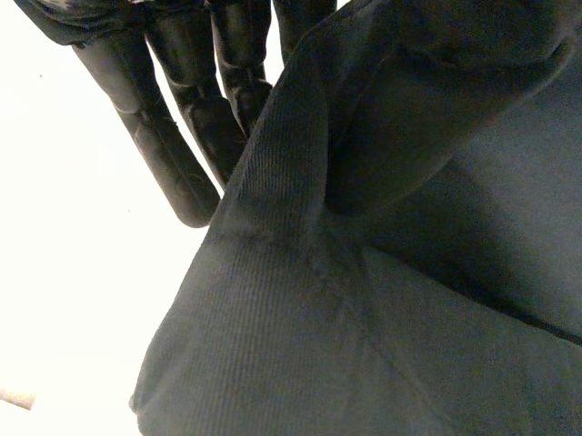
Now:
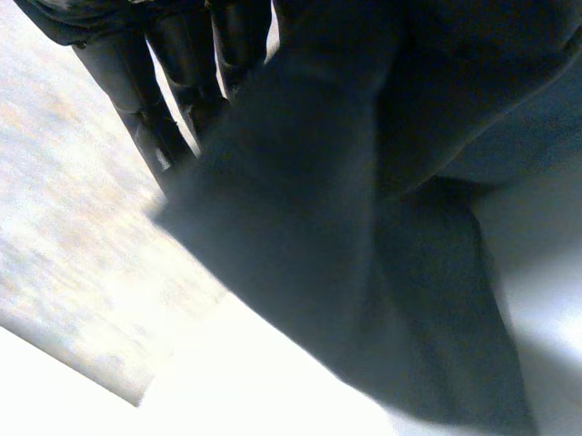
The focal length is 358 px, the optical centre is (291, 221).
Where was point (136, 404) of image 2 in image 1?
[29, 408]
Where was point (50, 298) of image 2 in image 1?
out of view
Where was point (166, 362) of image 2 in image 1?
[62, 361]
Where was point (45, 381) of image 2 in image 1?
out of view
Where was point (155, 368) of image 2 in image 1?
[49, 367]
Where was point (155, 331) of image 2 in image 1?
[47, 330]
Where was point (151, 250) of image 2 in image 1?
[41, 246]
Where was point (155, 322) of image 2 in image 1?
[48, 321]
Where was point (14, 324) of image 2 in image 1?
out of view
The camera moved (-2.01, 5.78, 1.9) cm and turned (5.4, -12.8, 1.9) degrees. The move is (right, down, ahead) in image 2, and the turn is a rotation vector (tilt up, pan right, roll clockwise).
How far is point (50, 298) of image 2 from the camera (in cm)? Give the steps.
Match in image 1: out of view, so can't triangulate
Estimated depth ~ 57.1 cm
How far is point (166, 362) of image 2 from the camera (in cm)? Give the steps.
Match in image 1: (62, 361)
Lens distortion: small
With the camera's turn undone = (62, 361) rotated by (-5.4, 12.8, -1.9) degrees = (160, 390)
Parallax in y = 390 - 362 = 28 px
Pixels from centre = 390 - 221 = 169 px
Depth = (focal length * move down - pixels from centre * move ahead) / parallax = (358 * 5.78 - 169 * 1.9) / 28 = (2069.24 - 321.1) / 28 = 1748.14 / 28 = 62.4 cm
